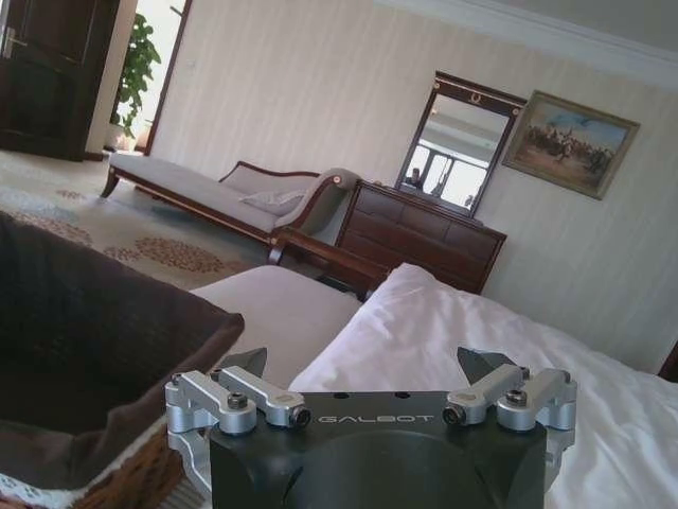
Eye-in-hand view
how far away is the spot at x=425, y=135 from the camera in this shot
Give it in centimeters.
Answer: The spot at x=425, y=135 sits about 339.9 centimeters away.
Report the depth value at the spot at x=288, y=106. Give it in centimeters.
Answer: 363.0 centimeters, roughly.
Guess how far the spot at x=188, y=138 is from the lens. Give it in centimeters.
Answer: Maybe 385.0 centimeters.
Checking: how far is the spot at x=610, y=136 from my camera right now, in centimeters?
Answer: Depth: 314.0 centimeters.
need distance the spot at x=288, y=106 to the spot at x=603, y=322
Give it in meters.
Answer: About 3.160 meters.
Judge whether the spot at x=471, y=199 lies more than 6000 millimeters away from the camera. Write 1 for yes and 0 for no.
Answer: 0
